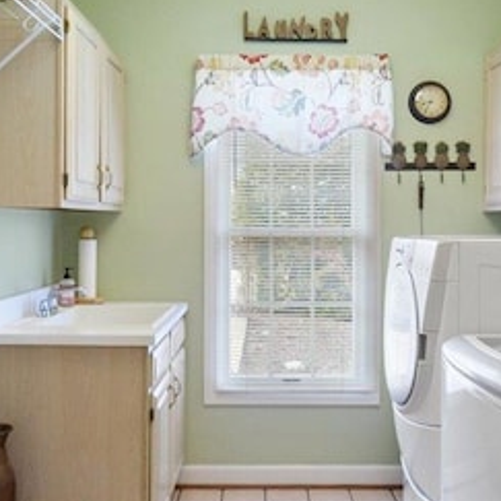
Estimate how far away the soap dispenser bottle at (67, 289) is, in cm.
310.2
